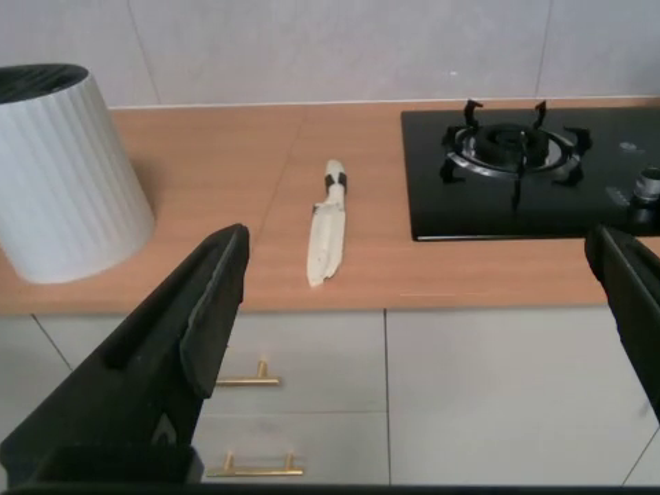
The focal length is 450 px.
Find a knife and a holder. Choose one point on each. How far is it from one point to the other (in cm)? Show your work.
Knife: pixel (326, 237), depth ~ 53.9 cm
Holder: pixel (50, 173), depth ~ 43.4 cm
Difference in the image plane ~ 26.5 cm
Depth difference = 53.9 - 43.4 = 10.5 cm
Distance = sqrt(difference in the image plane**2 + depth difference**2) = sqrt(26.5**2 + 10.5**2) = 28.5 cm
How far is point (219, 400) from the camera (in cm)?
61.6
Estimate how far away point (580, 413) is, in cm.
67.2
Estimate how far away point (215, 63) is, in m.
0.901
